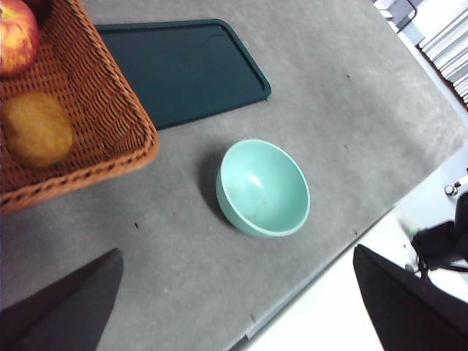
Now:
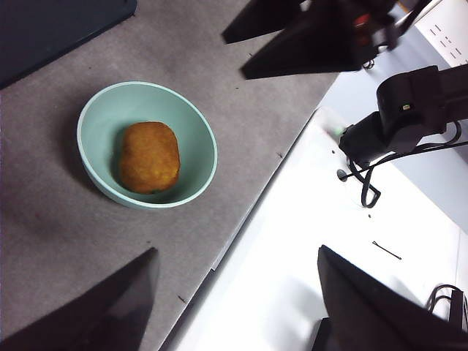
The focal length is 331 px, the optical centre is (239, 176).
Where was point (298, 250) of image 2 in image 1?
[357, 319]
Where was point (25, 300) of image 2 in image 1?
[151, 269]
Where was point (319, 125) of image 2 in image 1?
[395, 218]
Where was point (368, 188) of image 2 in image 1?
hidden
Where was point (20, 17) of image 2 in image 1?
[197, 84]
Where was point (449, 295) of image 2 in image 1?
out of view
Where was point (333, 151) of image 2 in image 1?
[404, 245]
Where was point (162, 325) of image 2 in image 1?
[234, 331]
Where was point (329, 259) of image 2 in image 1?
on the gripper
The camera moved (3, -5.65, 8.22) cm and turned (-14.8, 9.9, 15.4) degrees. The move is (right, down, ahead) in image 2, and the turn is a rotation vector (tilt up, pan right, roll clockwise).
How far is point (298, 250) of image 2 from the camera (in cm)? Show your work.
In image 1: (357, 319)
Lens distortion: small
Corrected for the turn = (357, 319) rotated by (14.8, -9.9, -15.4) degrees = (310, 198)
Parallax in y = 198 - 250 = -52 px
Pixels from centre = 198 - 176 = 22 px
Depth = (focal length * move down - pixels from centre * move ahead) / parallax = (331 * (-5.65) - 22 * 8.22) / (-52) = (-1870.15 - 180.84) / (-52) = -2050.99 / (-52) = 39.4 cm
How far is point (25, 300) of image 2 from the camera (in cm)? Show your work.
In image 1: (151, 269)
Lens distortion: small
Corrected for the turn = (151, 269) rotated by (14.8, -9.9, -15.4) degrees = (110, 212)
Parallax in y = 212 - 300 = -88 px
Pixels from centre = 212 - 176 = 36 px
Depth = (focal length * move down - pixels from centre * move ahead) / parallax = (331 * (-5.65) - 36 * 8.22) / (-88) = (-1870.15 - 295.92) / (-88) = -2166.07 / (-88) = 24.6 cm
